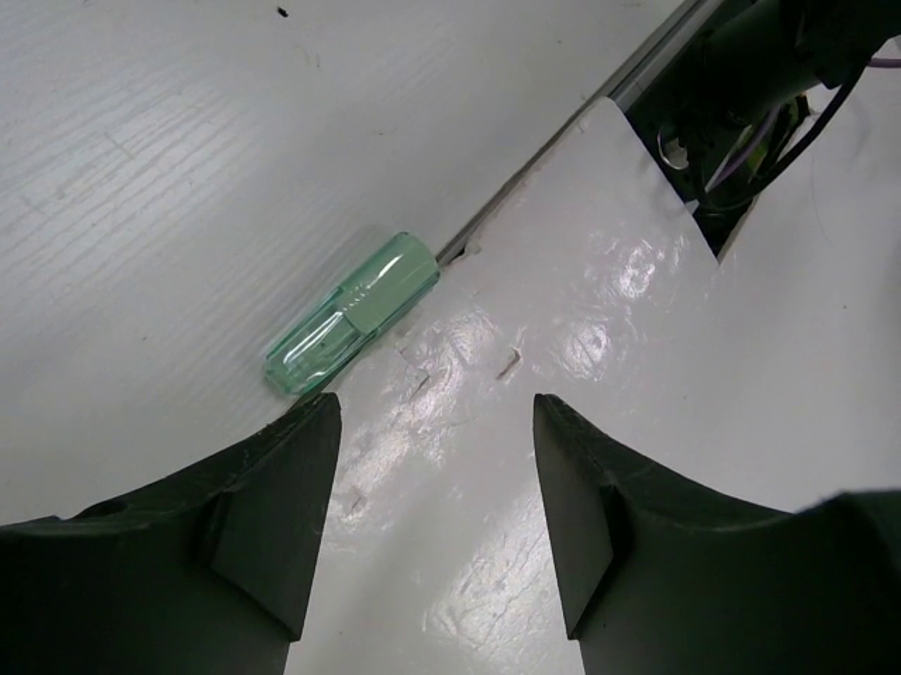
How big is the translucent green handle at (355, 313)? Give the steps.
Physical size ≈ 8.3 cm
Endpoints: (274, 386), (427, 250)
Size in pixels = √((427 − 274)² + (386 − 250)²) = 205 px
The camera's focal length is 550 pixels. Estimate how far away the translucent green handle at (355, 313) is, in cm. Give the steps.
Distance = focal length × physical size / size in pixels = 550 × 8.3 / 205 = 22.3 cm
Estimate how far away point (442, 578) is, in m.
0.230
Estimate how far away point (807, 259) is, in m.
0.414
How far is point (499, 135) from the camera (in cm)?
27.8
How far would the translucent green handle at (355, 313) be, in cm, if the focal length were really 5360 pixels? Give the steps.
Distance = focal length × physical size / size in pixels = 5360 × 8.3 / 205 = 217.0 cm
